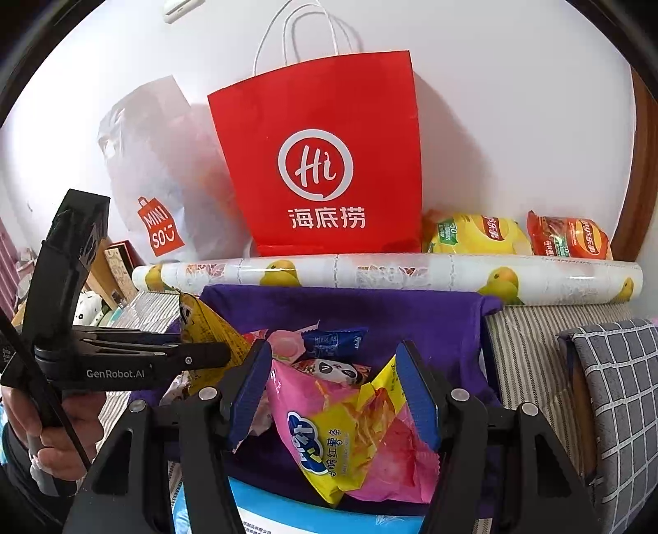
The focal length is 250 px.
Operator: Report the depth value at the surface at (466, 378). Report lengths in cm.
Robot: Estimated at 19.1 cm.
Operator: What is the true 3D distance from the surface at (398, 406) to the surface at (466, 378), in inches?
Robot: 3.9 in
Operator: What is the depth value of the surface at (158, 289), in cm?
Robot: Close to 35.9 cm.
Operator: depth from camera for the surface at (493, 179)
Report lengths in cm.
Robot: The camera is 30.6 cm from the surface at (493, 179).
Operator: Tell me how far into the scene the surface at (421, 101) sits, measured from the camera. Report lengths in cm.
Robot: Maybe 26.1 cm.
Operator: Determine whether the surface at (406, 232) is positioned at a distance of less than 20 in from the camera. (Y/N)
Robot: Y
